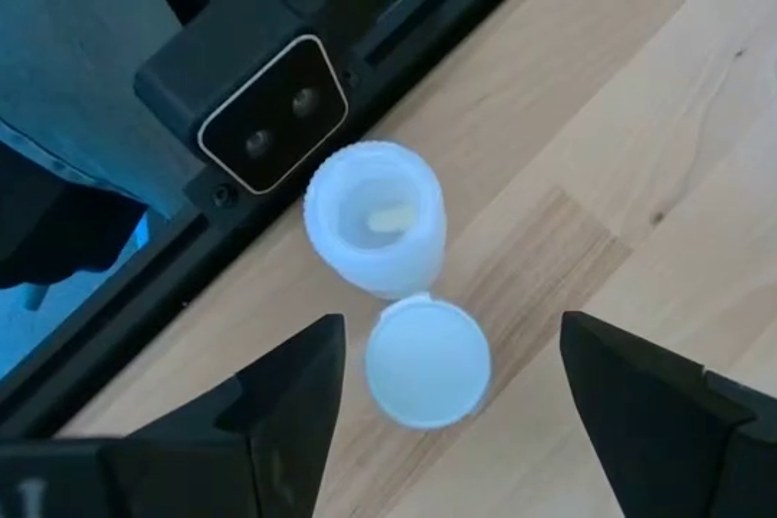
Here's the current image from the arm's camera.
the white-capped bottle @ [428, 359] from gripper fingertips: 0.016 m.
